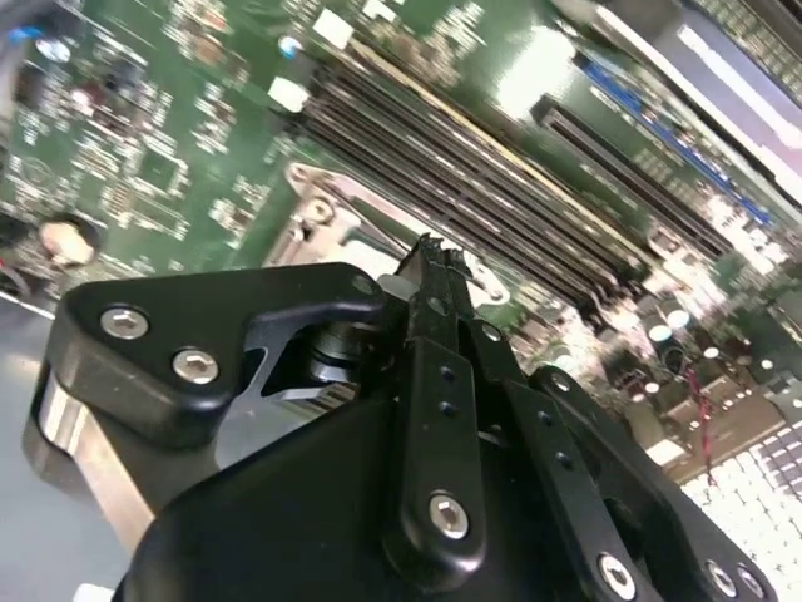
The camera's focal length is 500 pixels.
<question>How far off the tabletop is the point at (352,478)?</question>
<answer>13.0 cm.</answer>
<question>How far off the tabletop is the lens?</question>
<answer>17.2 cm.</answer>
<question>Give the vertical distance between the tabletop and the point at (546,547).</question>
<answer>13.5 cm.</answer>
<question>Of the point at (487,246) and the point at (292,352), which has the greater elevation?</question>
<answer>The point at (292,352).</answer>
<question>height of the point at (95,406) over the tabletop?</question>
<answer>12.6 cm.</answer>
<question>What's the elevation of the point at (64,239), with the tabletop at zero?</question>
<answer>0.0 cm.</answer>
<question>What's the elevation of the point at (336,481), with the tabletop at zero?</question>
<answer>13.1 cm.</answer>
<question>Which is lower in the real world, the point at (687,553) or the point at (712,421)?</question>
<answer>The point at (712,421).</answer>
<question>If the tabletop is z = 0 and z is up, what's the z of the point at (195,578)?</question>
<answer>14.8 cm.</answer>
